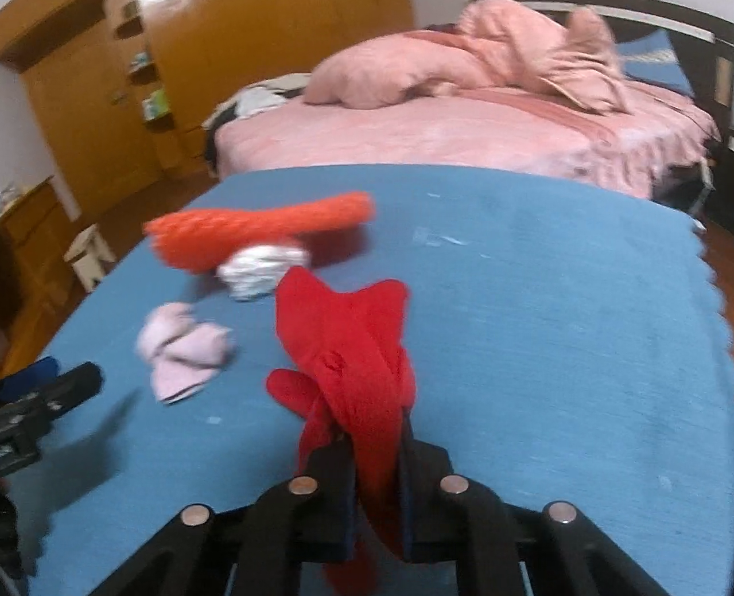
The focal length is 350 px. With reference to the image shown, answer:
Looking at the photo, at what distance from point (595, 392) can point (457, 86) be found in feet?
3.435

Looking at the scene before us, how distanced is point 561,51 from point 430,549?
1075 mm

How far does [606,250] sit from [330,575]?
10.39 inches

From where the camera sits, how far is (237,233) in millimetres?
203

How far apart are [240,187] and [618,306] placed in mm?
448

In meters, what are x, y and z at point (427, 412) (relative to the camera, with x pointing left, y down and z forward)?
(-0.028, 0.052, 0.154)

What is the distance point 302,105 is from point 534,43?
82.9cm

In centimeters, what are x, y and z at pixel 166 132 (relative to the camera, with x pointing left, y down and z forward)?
(173.3, -146.8, 245.9)

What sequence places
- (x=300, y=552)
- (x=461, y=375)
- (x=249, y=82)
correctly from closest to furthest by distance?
(x=300, y=552) < (x=461, y=375) < (x=249, y=82)

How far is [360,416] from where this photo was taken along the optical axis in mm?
96

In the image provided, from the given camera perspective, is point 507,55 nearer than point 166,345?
No

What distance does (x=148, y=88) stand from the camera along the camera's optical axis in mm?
2181

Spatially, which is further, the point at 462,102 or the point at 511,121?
the point at 462,102

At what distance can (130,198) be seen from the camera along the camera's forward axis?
109.14 inches

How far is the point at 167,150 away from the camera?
2565 millimetres

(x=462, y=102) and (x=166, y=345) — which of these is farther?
(x=462, y=102)

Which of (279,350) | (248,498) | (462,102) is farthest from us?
(462,102)

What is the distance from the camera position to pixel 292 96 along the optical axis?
1.436 metres

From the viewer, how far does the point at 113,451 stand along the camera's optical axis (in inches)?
6.43

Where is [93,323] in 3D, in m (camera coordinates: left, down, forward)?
(0.279, 0.019, 0.280)

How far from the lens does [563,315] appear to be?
18.1 cm

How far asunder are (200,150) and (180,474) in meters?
3.075

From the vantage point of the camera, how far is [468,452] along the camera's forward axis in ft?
0.445
